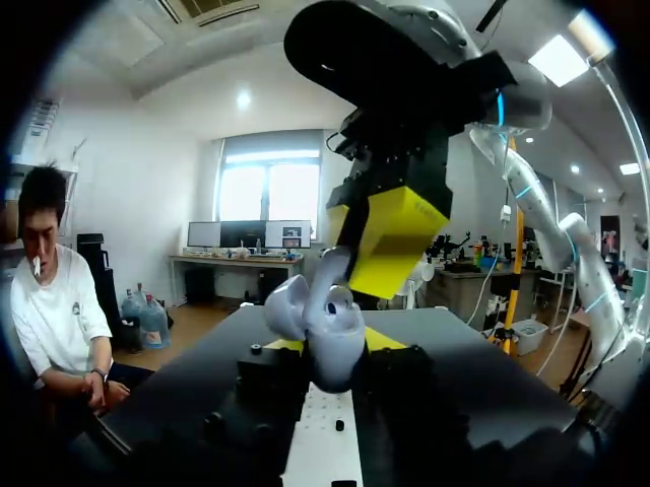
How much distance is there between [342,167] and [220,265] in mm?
2242

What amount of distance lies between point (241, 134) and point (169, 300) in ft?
8.520

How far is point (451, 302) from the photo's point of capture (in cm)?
135.9

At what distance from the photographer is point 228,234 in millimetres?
2522

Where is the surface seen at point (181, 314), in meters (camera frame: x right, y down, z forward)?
(-1.942, 0.838, 2.109)

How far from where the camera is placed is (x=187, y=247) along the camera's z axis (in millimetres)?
2483

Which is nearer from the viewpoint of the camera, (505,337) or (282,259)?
(505,337)

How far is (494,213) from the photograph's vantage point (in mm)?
2636

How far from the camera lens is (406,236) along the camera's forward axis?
0.068 meters

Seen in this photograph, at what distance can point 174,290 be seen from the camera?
2271 millimetres

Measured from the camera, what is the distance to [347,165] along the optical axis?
2.769m

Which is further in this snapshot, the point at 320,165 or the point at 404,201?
the point at 320,165

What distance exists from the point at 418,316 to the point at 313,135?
2894mm

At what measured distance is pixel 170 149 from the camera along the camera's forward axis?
1.965 metres

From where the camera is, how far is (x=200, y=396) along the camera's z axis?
0.213 meters

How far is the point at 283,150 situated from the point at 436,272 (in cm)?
254.4

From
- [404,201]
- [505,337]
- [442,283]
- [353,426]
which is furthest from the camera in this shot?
[442,283]

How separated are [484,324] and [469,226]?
1.815 meters

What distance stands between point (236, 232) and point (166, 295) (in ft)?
4.371

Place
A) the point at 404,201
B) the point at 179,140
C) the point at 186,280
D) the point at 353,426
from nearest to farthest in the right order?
the point at 404,201
the point at 353,426
the point at 179,140
the point at 186,280

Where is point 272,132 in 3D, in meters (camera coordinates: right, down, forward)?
(-0.930, -1.745, 2.794)

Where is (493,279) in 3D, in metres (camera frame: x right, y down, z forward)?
(1.297, 0.258, 1.384)

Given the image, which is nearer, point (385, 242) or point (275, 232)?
point (385, 242)
